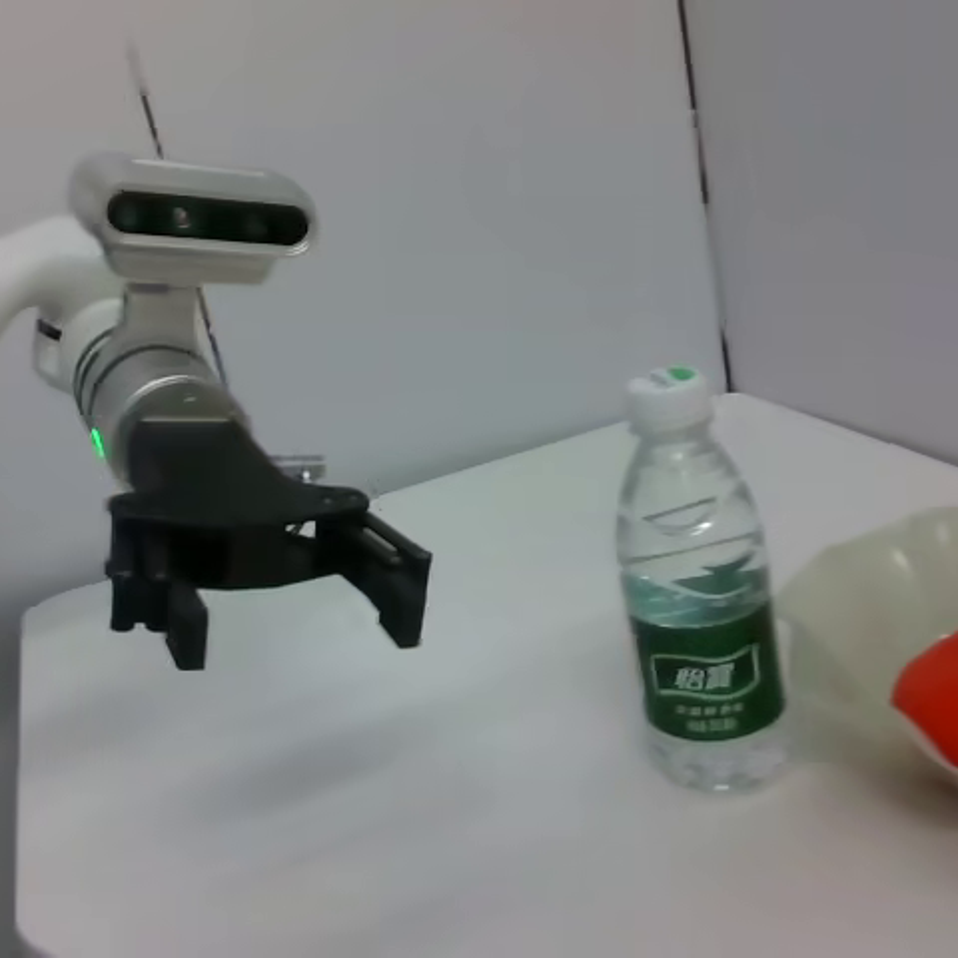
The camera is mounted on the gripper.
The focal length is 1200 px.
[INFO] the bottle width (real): 5.7 centimeters.
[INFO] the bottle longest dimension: 18.0 centimeters.
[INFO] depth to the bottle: 47.5 centimeters.
